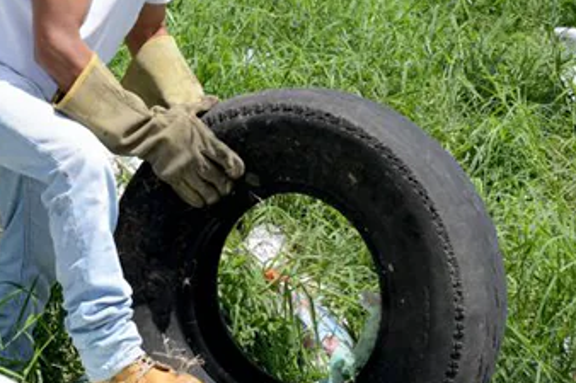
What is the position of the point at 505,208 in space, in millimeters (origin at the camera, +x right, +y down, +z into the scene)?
(735, 57, 3655)

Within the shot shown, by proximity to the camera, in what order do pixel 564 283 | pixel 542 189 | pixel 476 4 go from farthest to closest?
pixel 476 4 → pixel 542 189 → pixel 564 283

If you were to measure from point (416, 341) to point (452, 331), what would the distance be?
0.31 ft

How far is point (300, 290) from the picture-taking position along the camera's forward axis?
3188 millimetres

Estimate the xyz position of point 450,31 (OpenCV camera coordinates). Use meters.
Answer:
(0.86, -0.84, 5.63)

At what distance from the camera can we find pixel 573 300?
2.90 meters

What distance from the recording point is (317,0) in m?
5.83

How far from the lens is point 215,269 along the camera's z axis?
114 inches

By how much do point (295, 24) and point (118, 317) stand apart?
10.7 ft

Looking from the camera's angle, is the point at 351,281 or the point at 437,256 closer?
the point at 437,256

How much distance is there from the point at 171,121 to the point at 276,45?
9.01ft

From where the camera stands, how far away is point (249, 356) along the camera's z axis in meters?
2.95

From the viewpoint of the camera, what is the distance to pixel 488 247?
2.46 m

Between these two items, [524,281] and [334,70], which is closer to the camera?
[524,281]

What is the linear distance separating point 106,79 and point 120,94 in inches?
1.9

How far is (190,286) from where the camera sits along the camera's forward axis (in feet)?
9.23

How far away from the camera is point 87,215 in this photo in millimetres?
2488

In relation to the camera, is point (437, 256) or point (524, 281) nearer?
point (437, 256)

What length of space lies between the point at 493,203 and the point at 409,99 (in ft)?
2.42

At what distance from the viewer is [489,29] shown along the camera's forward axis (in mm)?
5870

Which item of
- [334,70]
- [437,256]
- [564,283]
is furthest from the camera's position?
[334,70]

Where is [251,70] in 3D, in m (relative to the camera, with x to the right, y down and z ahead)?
(-0.16, -0.51, 4.59)

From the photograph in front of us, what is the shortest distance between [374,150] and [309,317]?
864 mm
